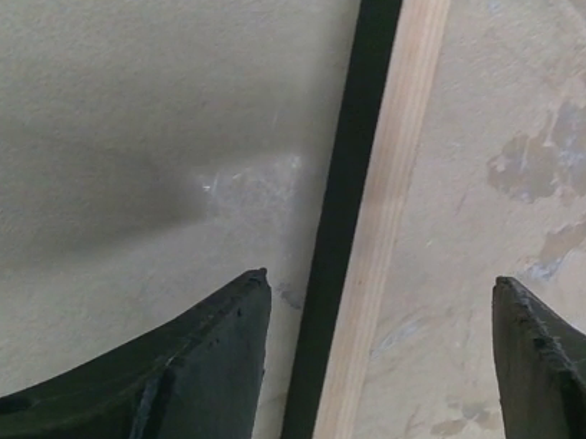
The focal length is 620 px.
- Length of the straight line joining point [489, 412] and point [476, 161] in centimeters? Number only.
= 12.7
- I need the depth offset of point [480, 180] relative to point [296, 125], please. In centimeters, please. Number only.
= 3.5
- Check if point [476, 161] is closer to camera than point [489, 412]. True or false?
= True.
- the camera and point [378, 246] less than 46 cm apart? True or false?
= True.
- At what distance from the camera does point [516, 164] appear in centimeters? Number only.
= 20.8
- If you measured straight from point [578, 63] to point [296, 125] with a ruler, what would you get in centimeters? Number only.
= 10.6
